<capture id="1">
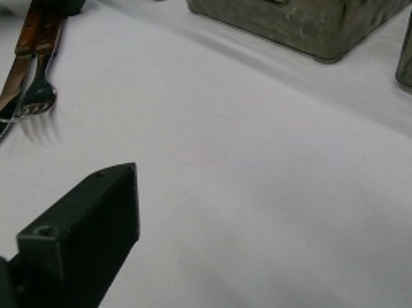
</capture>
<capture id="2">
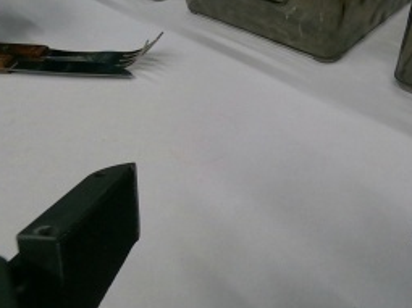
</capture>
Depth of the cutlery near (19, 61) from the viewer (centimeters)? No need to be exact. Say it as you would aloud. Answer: Twenty-nine centimetres.
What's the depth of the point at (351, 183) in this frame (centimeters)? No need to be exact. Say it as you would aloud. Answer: Fifteen centimetres.
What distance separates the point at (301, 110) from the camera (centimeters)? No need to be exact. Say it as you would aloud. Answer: Nineteen centimetres.
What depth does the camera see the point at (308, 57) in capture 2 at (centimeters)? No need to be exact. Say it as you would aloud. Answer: Twenty-three centimetres.
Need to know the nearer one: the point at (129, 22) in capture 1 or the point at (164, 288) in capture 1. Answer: The point at (164, 288) in capture 1.
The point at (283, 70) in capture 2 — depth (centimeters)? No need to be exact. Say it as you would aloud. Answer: Twenty-two centimetres.
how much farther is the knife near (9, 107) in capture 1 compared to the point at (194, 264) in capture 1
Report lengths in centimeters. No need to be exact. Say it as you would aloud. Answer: Eleven centimetres.
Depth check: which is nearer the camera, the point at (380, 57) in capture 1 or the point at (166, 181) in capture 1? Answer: The point at (166, 181) in capture 1.
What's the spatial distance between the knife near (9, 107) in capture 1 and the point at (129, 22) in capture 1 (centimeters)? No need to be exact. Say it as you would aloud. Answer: Twelve centimetres.
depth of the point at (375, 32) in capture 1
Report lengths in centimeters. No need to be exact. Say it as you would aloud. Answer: Twenty-three centimetres.
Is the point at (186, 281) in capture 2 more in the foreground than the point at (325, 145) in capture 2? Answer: Yes.
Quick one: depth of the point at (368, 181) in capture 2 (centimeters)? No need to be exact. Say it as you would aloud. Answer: Fifteen centimetres.
